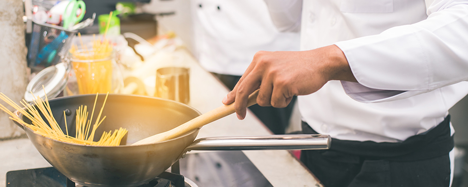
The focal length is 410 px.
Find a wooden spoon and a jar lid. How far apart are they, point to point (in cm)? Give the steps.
Wooden spoon: pixel (197, 122), depth ≈ 62.4 cm
Jar lid: pixel (48, 82), depth ≈ 84.9 cm
Offset across the image ≈ 33.6 cm
Depth offset = 84.9 - 62.4 = 22.5 cm
Distance = √(offset across the image² + depth offset²) = √(33.6² + 22.5²) = 40.4 cm
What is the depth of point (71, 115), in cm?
70.2
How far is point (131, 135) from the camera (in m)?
0.741
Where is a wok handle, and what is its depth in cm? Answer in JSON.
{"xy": [263, 142], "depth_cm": 61.2}
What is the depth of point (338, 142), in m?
0.882
